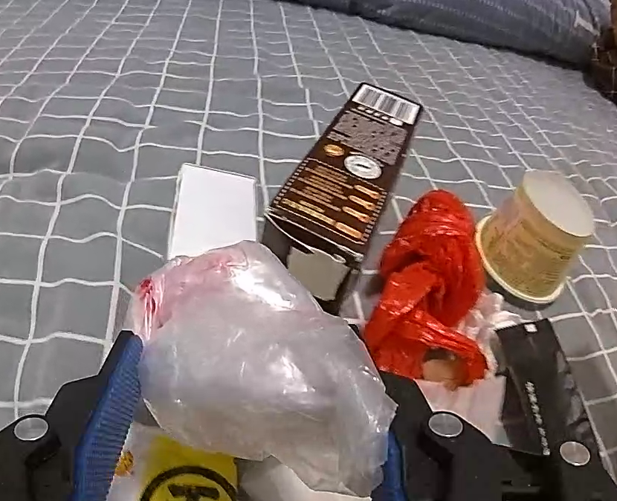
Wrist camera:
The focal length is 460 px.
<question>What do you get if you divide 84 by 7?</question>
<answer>Twelve</answer>
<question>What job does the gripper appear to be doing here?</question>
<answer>Picking up discarded packaging</answer>
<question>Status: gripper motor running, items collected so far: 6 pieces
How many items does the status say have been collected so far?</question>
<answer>The status says 6 pieces have been collected so far.</answer>
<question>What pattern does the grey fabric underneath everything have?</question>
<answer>It has a grid of thin, slightly wavy white lines.</answer>
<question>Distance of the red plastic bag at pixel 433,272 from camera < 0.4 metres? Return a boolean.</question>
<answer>True</answer>
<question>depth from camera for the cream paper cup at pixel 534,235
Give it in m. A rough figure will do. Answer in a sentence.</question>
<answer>From where the picture was taken, the cream paper cup at pixel 534,235 is about 0.28 metres away.</answer>
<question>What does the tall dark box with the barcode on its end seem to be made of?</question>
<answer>It seems to be made of thin printed cardboard.</answer>
